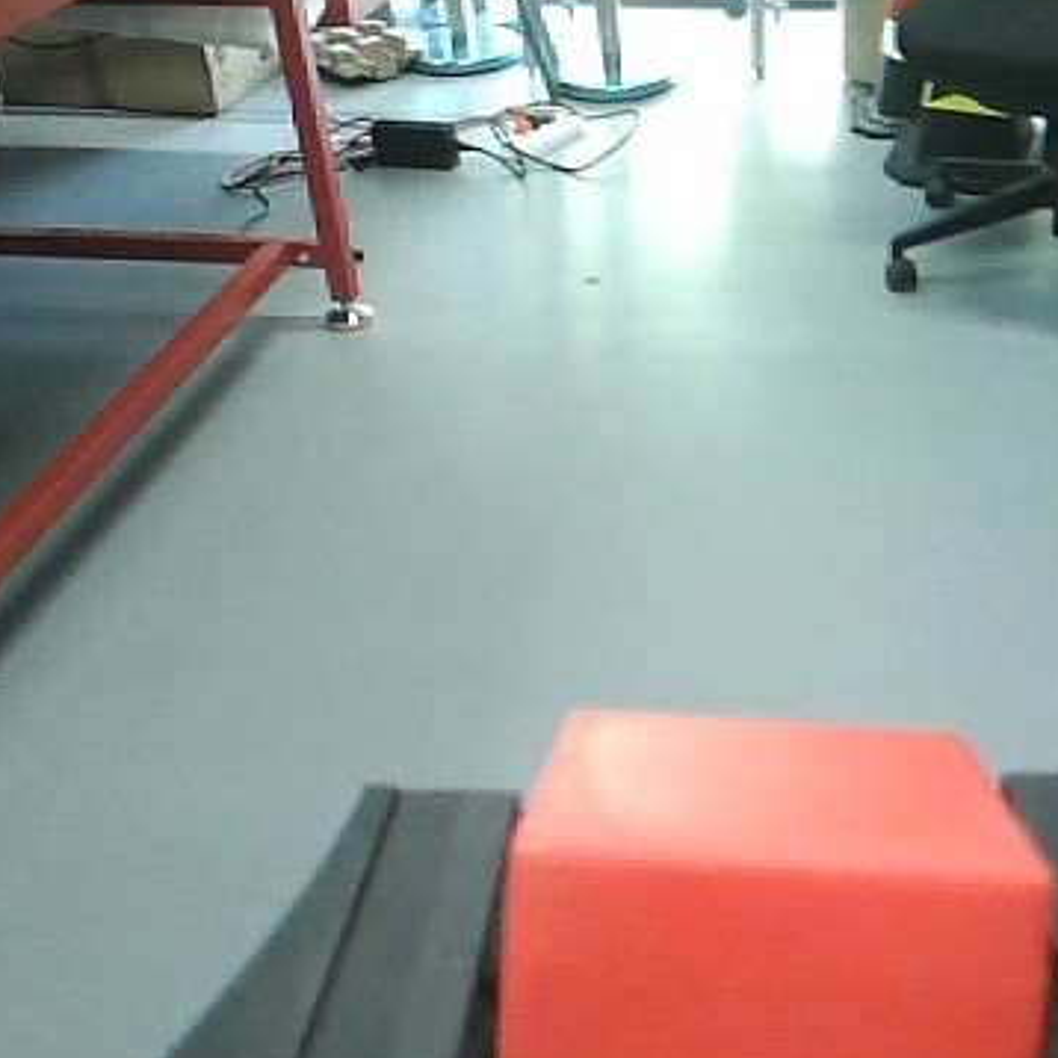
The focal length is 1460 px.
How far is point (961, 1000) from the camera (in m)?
0.09
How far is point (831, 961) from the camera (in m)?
0.09
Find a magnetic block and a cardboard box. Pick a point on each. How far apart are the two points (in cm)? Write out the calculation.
Magnetic block: pixel (778, 958), depth: about 8.6 cm
Cardboard box: pixel (199, 78), depth: about 324.0 cm
Offset across the image: about 148.8 cm
Depth offset = 324.0 - 8.6 = 315.4 cm
Straight-line distance = sqrt(offset across the image^2 + depth offset^2) = sqrt(148.8^2 + 315.4^2) = 348.7 cm
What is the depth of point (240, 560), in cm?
187.8
